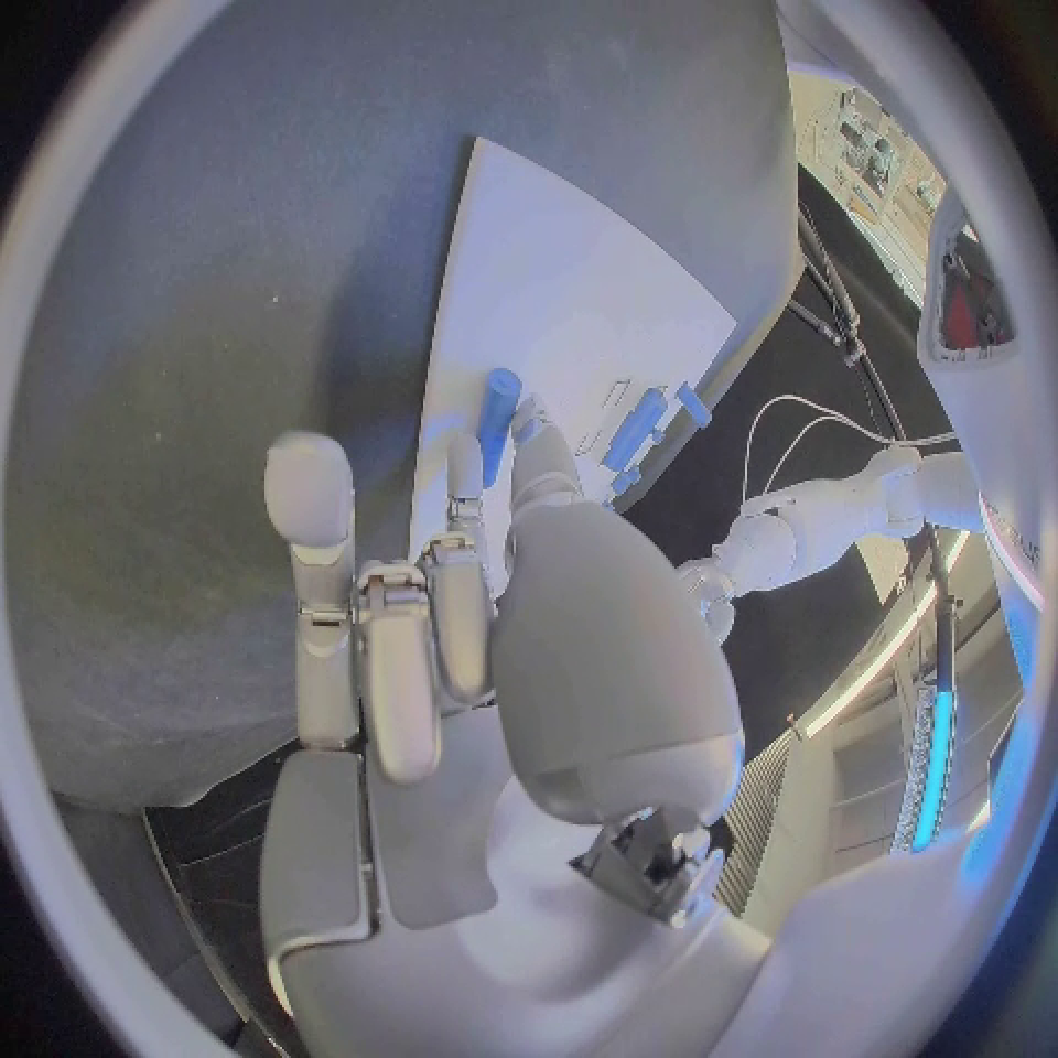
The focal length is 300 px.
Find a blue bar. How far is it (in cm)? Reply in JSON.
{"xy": [651, 406], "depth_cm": 18.7}
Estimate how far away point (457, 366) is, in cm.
10.0
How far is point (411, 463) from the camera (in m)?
0.127
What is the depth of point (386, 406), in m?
0.097
